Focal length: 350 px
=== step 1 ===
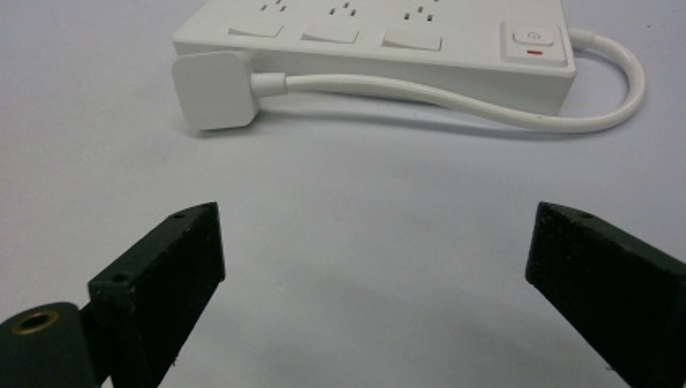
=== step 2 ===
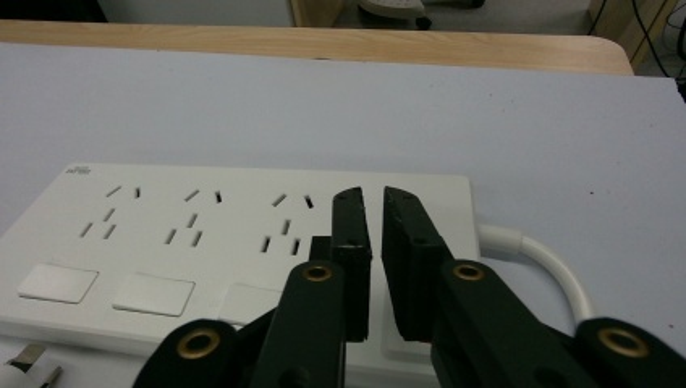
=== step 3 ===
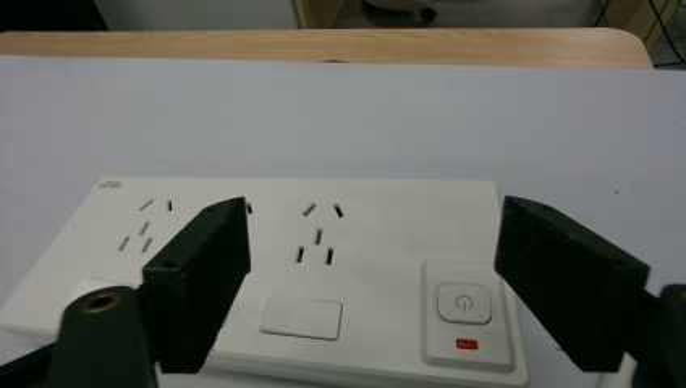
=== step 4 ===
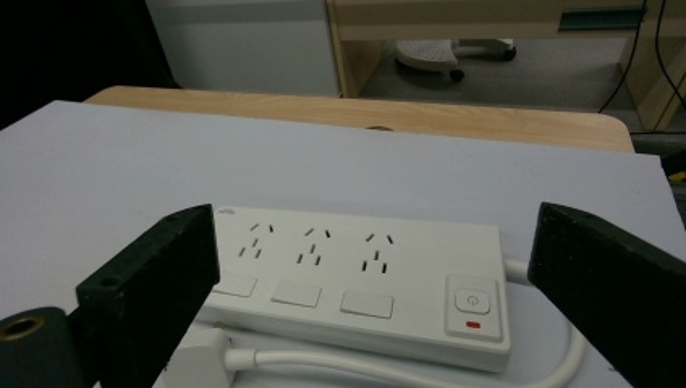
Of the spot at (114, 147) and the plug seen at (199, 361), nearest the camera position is the plug seen at (199, 361).
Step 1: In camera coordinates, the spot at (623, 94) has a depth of 182 millimeters.
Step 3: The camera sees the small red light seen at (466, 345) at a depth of 115 millimeters.
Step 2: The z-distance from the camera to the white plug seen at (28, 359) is 137 millimeters.
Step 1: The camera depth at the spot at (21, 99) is 211 millimeters.
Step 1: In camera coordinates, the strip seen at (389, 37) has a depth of 180 millimeters.
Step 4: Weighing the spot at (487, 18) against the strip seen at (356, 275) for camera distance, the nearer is the strip seen at (356, 275).
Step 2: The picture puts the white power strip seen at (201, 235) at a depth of 150 millimeters.
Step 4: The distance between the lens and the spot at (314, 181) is 327 millimeters.
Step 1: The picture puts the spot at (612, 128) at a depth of 168 millimeters.
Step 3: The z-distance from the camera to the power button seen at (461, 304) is 123 millimeters.
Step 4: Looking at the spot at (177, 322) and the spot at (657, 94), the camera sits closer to the spot at (177, 322).
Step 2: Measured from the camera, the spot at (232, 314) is 123 millimeters away.
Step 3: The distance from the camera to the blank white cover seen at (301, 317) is 130 millimeters.
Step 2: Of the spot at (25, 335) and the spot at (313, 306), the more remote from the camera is the spot at (25, 335).
